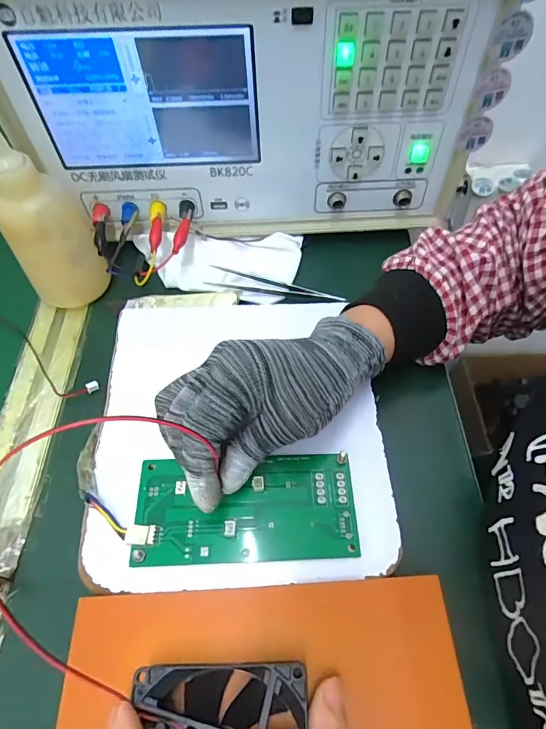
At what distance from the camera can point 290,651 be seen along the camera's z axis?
21.7 cm

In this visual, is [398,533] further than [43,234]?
No

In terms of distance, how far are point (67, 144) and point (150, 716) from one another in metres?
0.376

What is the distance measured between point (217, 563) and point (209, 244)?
265 mm

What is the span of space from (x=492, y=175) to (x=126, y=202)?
0.448 meters

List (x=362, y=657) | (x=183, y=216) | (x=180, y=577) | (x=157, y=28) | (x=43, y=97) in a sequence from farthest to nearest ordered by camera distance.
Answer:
(x=183, y=216) > (x=43, y=97) > (x=157, y=28) > (x=180, y=577) > (x=362, y=657)

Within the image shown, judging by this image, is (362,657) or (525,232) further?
(525,232)

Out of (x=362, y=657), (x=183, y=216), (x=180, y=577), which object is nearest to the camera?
(x=362, y=657)

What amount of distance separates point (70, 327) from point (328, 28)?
0.292m

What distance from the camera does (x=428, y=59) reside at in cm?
29.5

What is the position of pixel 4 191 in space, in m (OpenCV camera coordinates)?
(-0.185, -0.118, 0.305)

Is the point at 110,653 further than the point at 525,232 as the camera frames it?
No

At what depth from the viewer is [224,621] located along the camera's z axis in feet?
0.742

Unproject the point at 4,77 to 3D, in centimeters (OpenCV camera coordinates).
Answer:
(-18.2, -19.4, 30.3)

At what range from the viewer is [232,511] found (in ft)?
0.853

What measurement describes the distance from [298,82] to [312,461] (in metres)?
0.277

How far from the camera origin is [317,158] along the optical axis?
1.163 feet

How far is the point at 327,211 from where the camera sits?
0.393m

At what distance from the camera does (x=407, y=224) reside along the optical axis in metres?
0.399

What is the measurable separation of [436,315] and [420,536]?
0.503ft

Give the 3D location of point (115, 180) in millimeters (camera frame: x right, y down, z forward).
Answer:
(-131, -151, 364)

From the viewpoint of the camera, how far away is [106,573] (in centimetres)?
24.2

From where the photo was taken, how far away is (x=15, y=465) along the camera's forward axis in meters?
0.300
